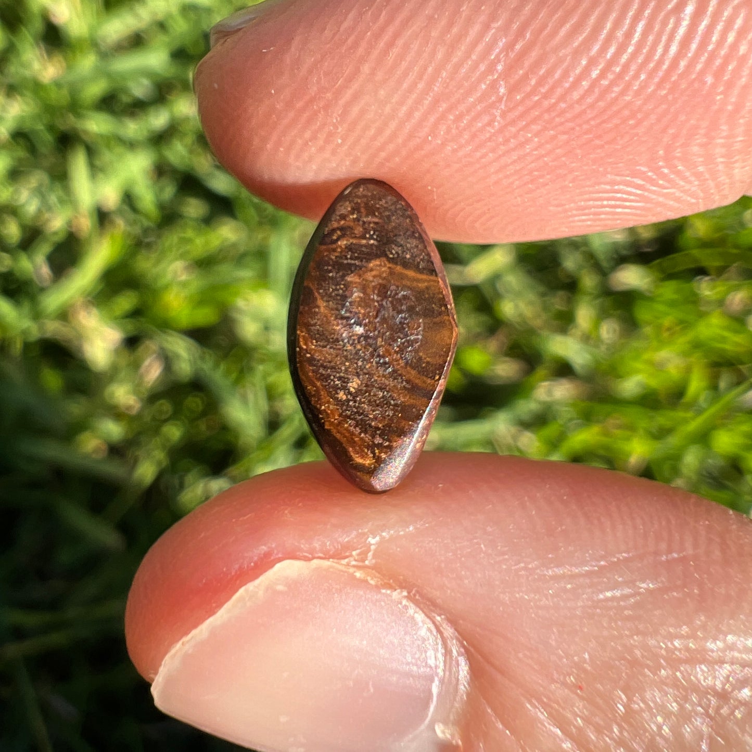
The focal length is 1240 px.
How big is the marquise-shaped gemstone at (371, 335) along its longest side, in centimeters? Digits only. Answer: 1.5
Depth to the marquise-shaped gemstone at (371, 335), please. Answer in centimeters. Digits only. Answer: 5.9
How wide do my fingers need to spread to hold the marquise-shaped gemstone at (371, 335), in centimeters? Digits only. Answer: 0.8
